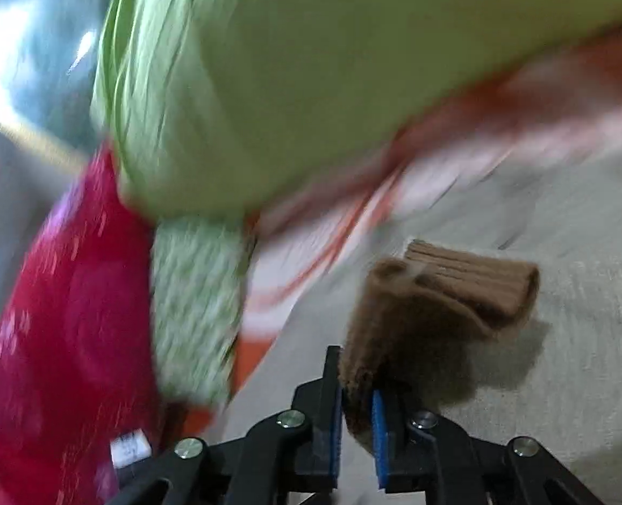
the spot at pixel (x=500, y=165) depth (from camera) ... 0.193 metres.
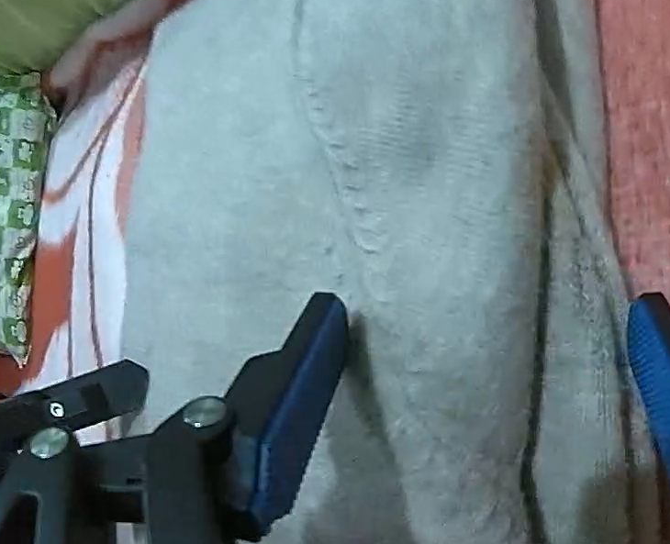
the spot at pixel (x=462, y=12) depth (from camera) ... 0.120 metres.
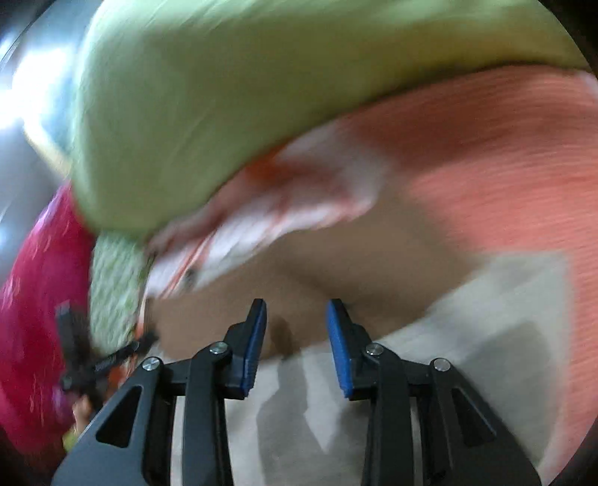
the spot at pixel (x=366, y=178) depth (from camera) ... 0.156 metres.
